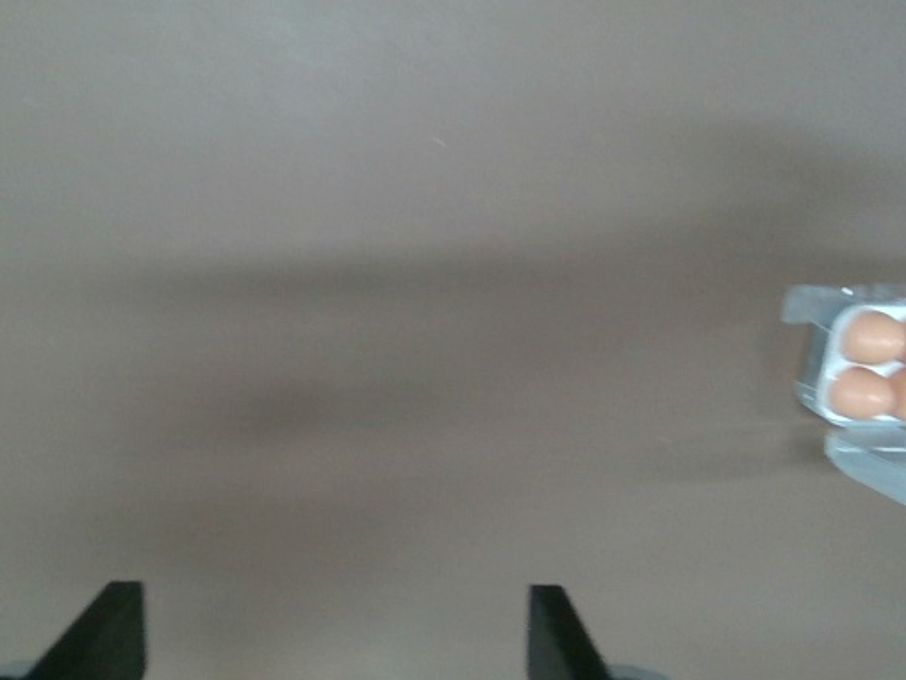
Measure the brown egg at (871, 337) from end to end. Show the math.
Physical size ≈ 4.5 cm
Opposite edges: (844, 337), (905, 337)
Size in pixels = 905 - 844 = 61 px
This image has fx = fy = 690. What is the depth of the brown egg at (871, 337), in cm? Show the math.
Depth = focal length * physical size / size in pixels = 690 * 4.5 / 61 = 50.9 cm
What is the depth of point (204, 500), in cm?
55.5
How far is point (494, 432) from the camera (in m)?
0.563
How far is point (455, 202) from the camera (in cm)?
50.5
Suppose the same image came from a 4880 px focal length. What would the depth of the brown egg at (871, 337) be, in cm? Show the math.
Depth = focal length * physical size / size in pixels = 4880 * 4.5 / 61 = 360.0 cm
